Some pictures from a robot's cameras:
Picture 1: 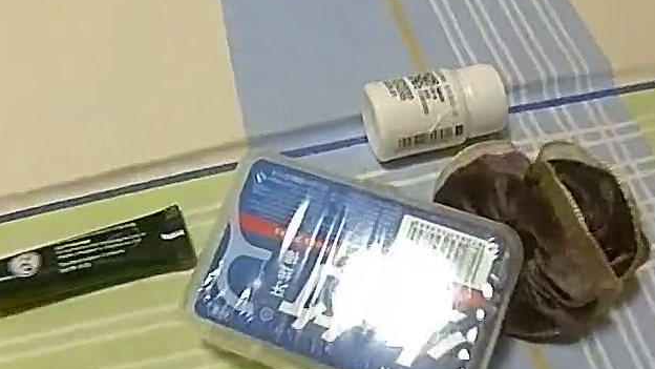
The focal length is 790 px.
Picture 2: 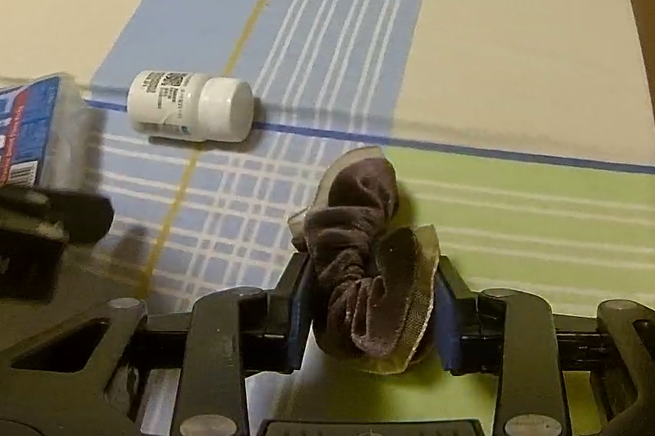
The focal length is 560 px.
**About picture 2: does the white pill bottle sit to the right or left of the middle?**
left

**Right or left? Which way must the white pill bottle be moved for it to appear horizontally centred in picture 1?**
left

